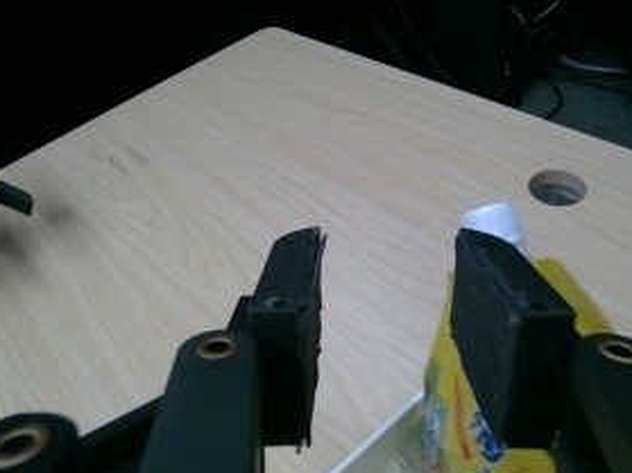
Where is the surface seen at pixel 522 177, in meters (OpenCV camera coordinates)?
(0.191, -0.054, 0.445)

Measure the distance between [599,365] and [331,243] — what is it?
376 millimetres

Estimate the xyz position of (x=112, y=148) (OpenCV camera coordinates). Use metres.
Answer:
(-0.254, -0.111, 0.624)

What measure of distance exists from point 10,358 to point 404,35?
1454mm

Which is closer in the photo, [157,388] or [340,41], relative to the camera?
[157,388]

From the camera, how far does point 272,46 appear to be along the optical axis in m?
0.727

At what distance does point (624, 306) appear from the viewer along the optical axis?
339 millimetres

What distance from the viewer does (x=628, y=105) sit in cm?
148.2

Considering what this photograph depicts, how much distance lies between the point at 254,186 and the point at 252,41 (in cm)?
34.4

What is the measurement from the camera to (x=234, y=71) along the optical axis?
69.9 cm

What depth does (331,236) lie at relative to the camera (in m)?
0.444

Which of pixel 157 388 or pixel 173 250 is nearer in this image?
pixel 157 388

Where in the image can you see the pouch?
(465, 440)

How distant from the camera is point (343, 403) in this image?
337mm

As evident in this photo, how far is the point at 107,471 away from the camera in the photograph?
0.206 feet

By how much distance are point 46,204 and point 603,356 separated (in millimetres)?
616

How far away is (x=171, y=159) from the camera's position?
581mm

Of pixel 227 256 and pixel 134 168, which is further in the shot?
pixel 134 168
